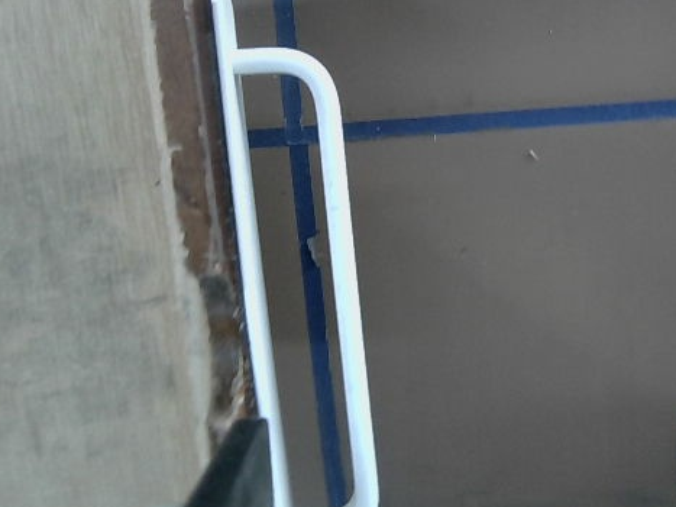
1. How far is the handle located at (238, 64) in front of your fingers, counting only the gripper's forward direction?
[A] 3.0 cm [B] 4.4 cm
[B] 4.4 cm
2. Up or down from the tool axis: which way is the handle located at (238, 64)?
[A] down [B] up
[B] up
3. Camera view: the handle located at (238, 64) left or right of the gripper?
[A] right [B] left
[B] left
